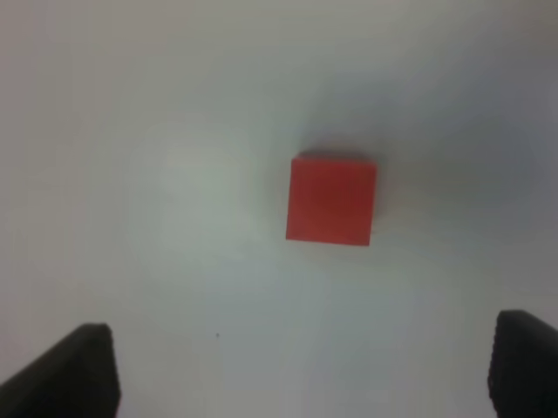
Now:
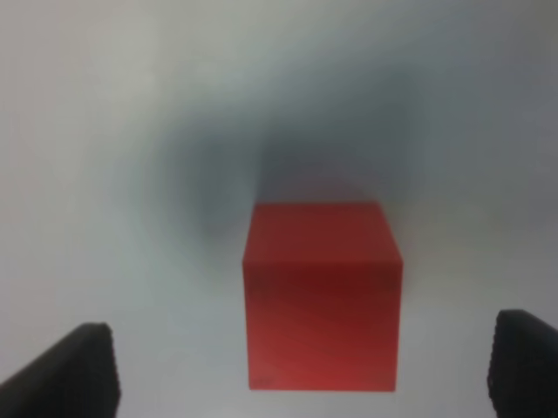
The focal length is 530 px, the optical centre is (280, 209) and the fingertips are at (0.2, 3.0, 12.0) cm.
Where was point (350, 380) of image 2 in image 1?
[342, 236]
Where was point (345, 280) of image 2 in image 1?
[342, 176]
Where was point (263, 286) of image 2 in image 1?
[300, 175]
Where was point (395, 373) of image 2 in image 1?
[369, 233]
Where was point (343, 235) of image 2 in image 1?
[343, 161]
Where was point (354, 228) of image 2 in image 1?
[349, 161]
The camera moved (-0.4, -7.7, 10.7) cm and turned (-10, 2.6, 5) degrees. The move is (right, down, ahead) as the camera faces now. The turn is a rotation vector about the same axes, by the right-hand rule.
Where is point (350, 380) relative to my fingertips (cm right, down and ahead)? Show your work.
Same point in image 1: (342, 236)
Lens distortion: small
With the camera's turn undone = (342, 236) rotated by (10, -2.6, -5) degrees = (316, 139)
Disparity in y = 139 - 380 = -241 px
Pixels from centre = 139 - 209 = -70 px
Depth = (focal length * move down - pixels from centre * move ahead) / disparity = (530 * (-7.7) - (-70) * 10.7) / (-241) = (-4081 - (-749)) / (-241) = -3332 / (-241) = 13.8 cm
Right of the camera = (x - centre x) * depth / focal length = (350 - 280) * 13.8 / 530 = 1.8 cm
Down from the camera = (y - centre y) * depth / focal length = (380 - 209) * 13.8 / 530 = 4.5 cm
From the fingertips = (right, down, depth) - fingertips = (1.8, 4.5, 13.8) - (0.2, 3.0, 12.0) = (1.6, 1.5, 1.8) cm
If I closed now, would that point be between the fingertips? no
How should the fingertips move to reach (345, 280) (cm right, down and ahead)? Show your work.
Same point in image 1: (342, 176)
Lens distortion: small
With the camera's turn undone = (342, 176) rotated by (10, -2.6, -5) degrees = (312, 77)
Disparity in y = 77 - 280 = -203 px
Pixels from centre = 77 - 209 = -132 px
Depth = (focal length * move down - pixels from centre * move ahead) / disparity = (530 * (-7.7) - (-132) * 10.7) / (-203) = (-4081 - (-1412.4)) / (-203) = -2668.6 / (-203) = 13.1 cm
Right of the camera = (x - centre x) * depth / focal length = (345 - 280) * 13.1 / 530 = 1.6 cm
Down from the camera = (y - centre y) * depth / focal length = (280 - 209) * 13.1 / 530 = 1.8 cm
From the fingertips = (right, down, depth) - fingertips = (1.6, 1.8, 13.1) - (0.2, 3.0, 12.0) = (1.4, -1.2, 1.1) cm
If I closed now, would that point be between the fingertips? no
